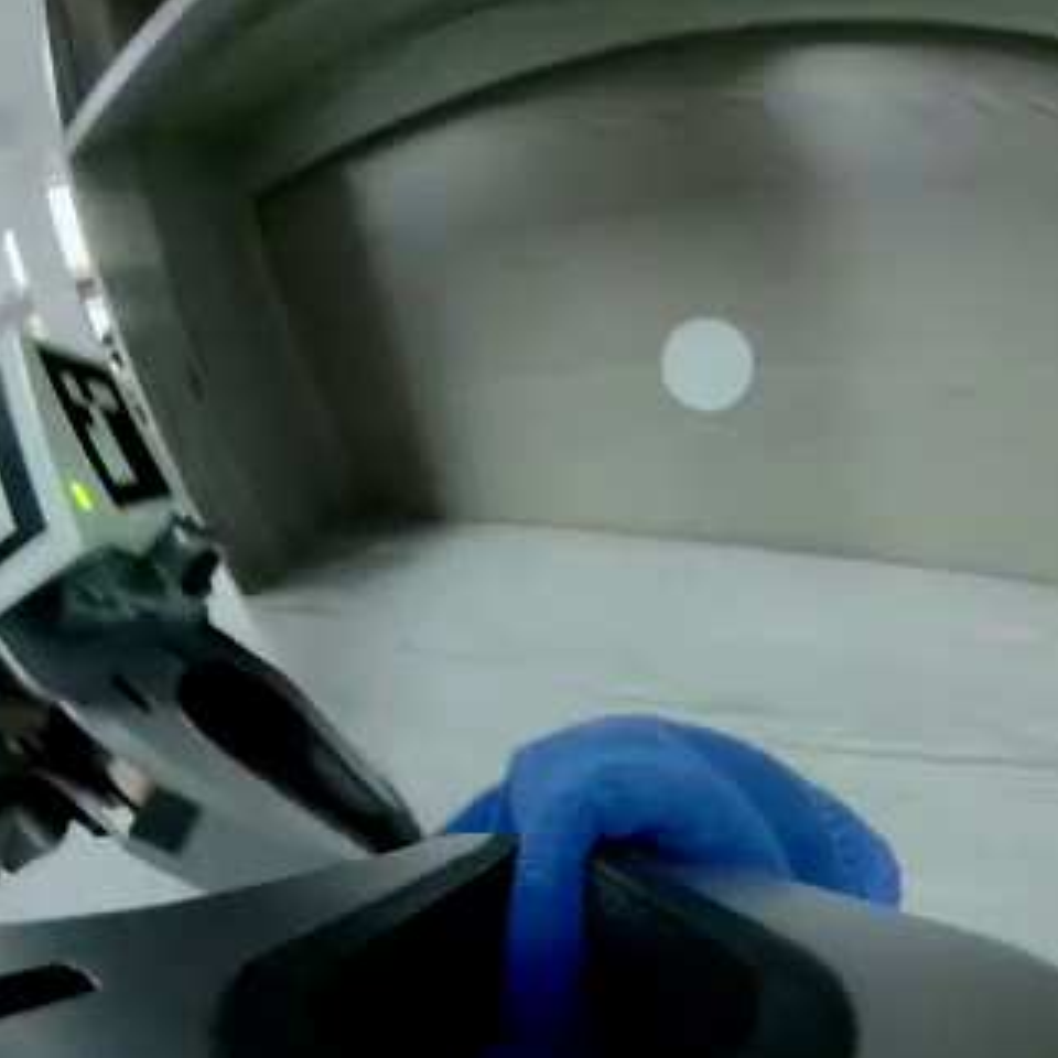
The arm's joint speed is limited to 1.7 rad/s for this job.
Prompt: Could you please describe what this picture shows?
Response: The picture shows a gripper holding bunched blue fabric above a pale surface, with a greyish-brown panel bearing a white circle behind it and part of another mechanical device at the left.

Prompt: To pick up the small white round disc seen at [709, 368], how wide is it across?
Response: 4.8 cm.

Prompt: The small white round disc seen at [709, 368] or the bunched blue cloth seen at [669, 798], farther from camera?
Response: The small white round disc.

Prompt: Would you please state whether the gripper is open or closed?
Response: Closed on blue fabric.

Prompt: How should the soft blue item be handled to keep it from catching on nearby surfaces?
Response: It should be lifted clear of the surface and moved slowly, with its loose folds kept away from edges.

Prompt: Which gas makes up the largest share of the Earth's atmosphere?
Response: Nitrogen makes up the largest share of the Earth's atmosphere.

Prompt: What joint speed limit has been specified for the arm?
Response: The specified joint speed limit is 1.7 rad/s.

